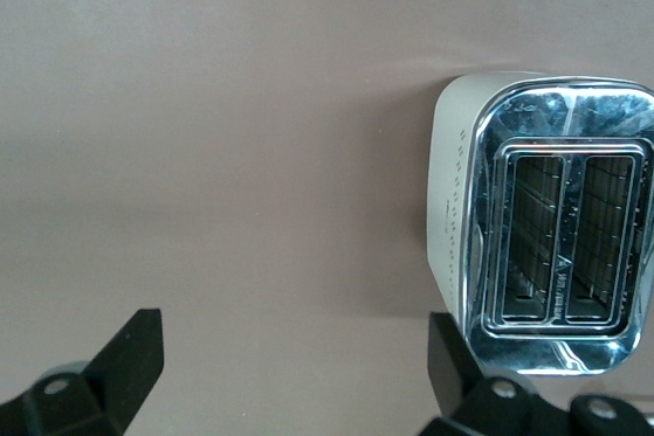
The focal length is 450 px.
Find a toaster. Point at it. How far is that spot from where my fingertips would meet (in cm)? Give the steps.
Where the fingertips would meet: pixel (299, 322), depth ≈ 16.4 cm
Toaster: pixel (549, 172), depth ≈ 35.6 cm
Forward = object depth - fingertip depth = 35.6 - 16.4 = 19.2 cm
Right of the fingertips ≈ 18.4 cm
Down from the fingertips ≈ -4.8 cm
Straight-line distance = sqrt(forward^2 + right^2 + down^2) = sqrt(19.2^2 + 18.4^2 + (-4.8)^2) = 27.0 cm
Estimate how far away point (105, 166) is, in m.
0.535
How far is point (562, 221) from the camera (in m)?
0.349
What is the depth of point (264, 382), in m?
0.592
